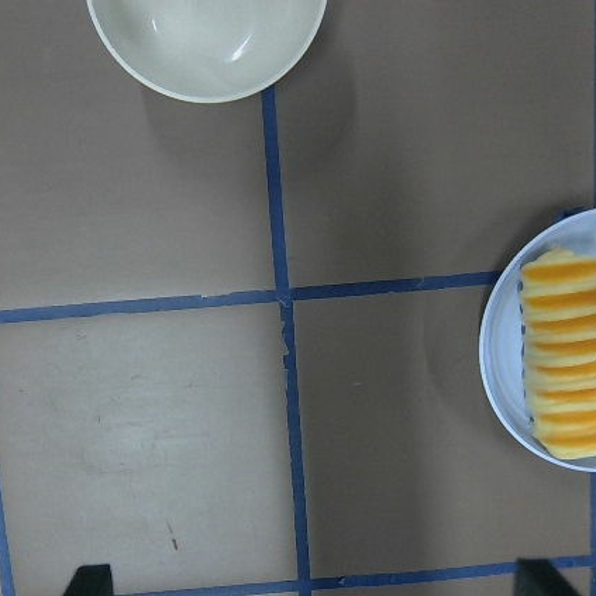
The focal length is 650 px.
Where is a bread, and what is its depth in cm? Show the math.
Pixel: (572, 393)
Edge pixels: (558, 248), (580, 456)
Apparent size = sqrt((580 - 558)^2 + (456 - 248)^2) = 209 px
Real size ≈ 15.3 cm
Distance from the camera = focal length * real size / apparent size = 650 * 15.3 / 209 = 47.6 cm
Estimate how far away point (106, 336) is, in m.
0.499
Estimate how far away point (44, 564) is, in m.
0.527
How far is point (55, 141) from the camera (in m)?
0.475
